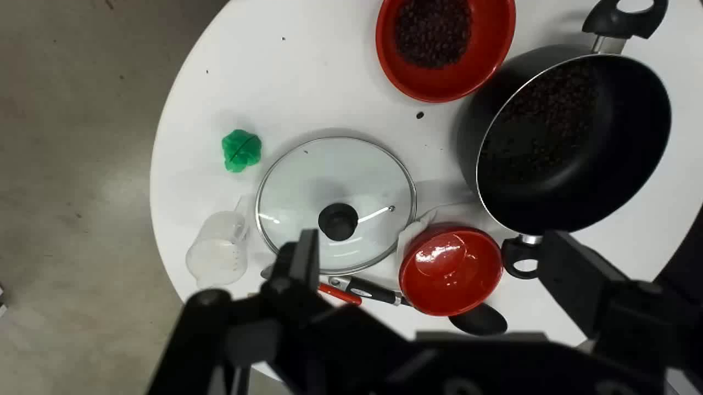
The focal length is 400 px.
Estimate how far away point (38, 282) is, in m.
1.515
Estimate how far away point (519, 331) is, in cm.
80.9
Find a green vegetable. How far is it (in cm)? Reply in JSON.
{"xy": [241, 151], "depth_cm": 51.2}
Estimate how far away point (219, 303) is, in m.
0.104
